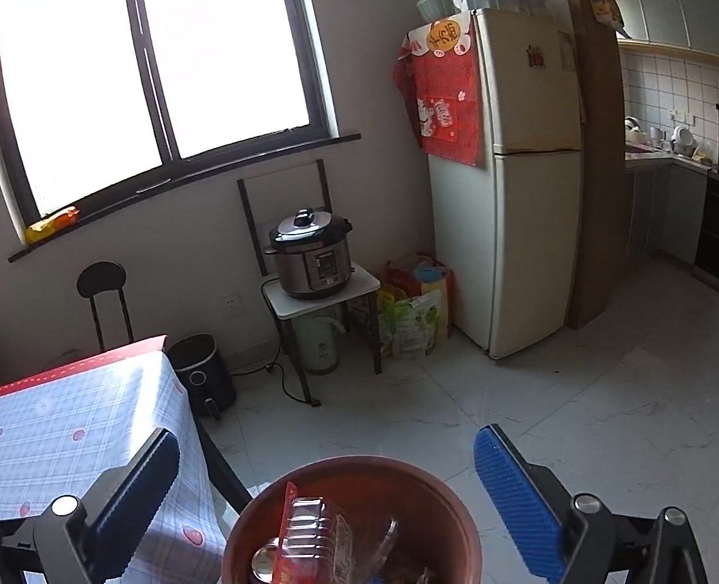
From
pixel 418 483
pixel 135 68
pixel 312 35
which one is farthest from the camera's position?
pixel 312 35

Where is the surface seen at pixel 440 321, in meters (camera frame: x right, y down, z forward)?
(0.368, 0.130, 1.629)

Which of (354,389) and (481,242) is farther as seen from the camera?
(354,389)

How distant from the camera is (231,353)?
1655mm

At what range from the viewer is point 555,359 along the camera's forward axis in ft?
4.791

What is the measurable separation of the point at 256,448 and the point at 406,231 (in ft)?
3.924

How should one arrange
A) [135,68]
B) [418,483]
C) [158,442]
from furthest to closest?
[135,68]
[418,483]
[158,442]

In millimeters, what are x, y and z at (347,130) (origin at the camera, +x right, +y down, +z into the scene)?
(-40, -698, 1477)

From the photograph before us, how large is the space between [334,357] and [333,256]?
1.789ft

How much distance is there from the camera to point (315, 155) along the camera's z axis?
1.463 meters

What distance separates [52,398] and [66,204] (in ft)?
3.668

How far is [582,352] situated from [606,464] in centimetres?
63.0

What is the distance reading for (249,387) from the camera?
155.8 centimetres

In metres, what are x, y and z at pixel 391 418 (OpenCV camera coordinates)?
(0.128, 0.474, 1.320)

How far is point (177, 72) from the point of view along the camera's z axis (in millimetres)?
1195

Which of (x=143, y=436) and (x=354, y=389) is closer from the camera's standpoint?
(x=143, y=436)

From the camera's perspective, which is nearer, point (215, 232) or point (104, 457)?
point (104, 457)

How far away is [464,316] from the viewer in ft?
5.368

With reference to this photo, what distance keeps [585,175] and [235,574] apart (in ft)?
5.512

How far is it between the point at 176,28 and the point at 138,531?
5.653ft

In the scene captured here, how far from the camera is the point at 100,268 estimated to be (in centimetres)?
107.3

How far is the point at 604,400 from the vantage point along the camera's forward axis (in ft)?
3.948

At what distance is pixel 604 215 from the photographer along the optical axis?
1375mm
